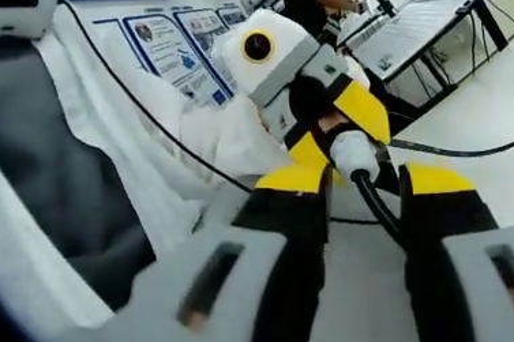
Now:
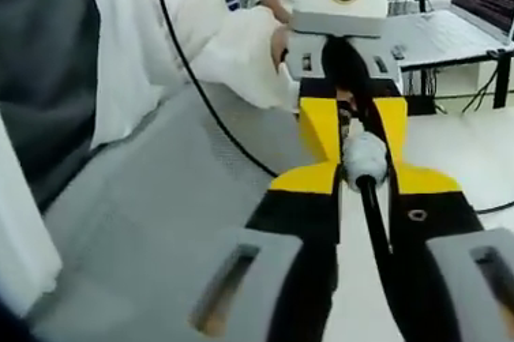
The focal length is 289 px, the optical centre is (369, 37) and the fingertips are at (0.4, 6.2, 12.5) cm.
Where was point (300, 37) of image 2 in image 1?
[271, 107]
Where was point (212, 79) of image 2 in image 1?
[237, 174]
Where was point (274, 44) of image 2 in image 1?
[262, 122]
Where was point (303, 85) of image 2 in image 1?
[287, 141]
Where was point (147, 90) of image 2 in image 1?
[185, 206]
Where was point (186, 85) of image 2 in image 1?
[218, 190]
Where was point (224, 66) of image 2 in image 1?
[238, 159]
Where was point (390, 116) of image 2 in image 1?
[356, 106]
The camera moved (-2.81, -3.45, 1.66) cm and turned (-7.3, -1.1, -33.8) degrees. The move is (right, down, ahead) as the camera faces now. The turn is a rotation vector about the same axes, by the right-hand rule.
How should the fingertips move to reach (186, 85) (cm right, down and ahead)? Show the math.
Match in image 1: (218, 190)
Lens distortion: noticeable, but triangulation still works here
Without the rotation = (218, 190) rotated by (7.3, 1.1, 33.8) degrees = (184, 46)
Disparity in y = 46 - 85 = -39 px
Pixels from centre = 46 - 37 = 9 px
Depth = (focal length × move down - pixels from centre × move ahead) / disparity = (289 × (-3.45) - 9 × 1.66) / (-39) = (-997.05 - 14.94) / (-39) = -1011.99 / (-39) = 25.9 cm
Right of the camera ≈ -19.5 cm
Down from the camera ≈ 5.1 cm
From the fingertips = (right, down, depth) - fingertips = (-19.5, 5.1, 25.9) - (0.4, 6.2, 12.5) = (-19.9, -1.1, 13.4) cm
Would closing now pinch that exact spot? no
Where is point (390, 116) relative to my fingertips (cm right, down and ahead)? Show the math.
Match in image 1: (356, 106)
Lens distortion: small
Without the rotation = (356, 106) rotated by (7.3, 1.1, 33.8) degrees = (336, 53)
Disparity in y = 53 - 116 = -63 px
Pixels from centre = 53 - 37 = 16 px
Depth = (focal length × move down - pixels from centre × move ahead) / disparity = (289 × (-3.45) - 16 × 1.66) / (-63) = (-997.05 - 26.56) / (-63) = -1023.61 / (-63) = 16.2 cm
Right of the camera ≈ 1.2 cm
Down from the camera ≈ 4.6 cm
From the fingertips = (right, down, depth) - fingertips = (1.2, 4.6, 16.2) - (0.4, 6.2, 12.5) = (0.8, -1.6, 3.7) cm
Would closing now pinch that exact spot? no
